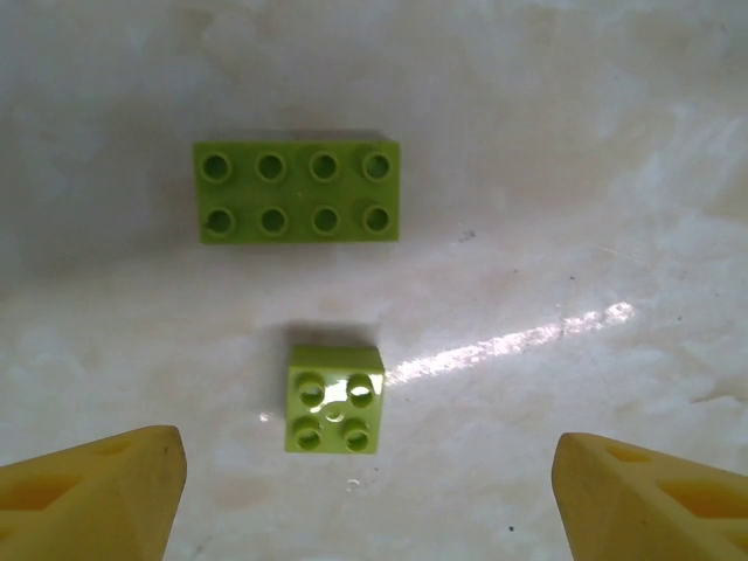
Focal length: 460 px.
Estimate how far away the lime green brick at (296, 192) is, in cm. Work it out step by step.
True span ≈ 6.2 cm
Endpoints: (196, 192), (399, 192)
Apparent span = 399 − 196 = 203 px
Depth = focal length × true span ÷ apparent span = 460 × 6.2 ÷ 203 = 14.0 cm
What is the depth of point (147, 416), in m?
0.166
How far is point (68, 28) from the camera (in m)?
0.135
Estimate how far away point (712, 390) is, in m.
0.187
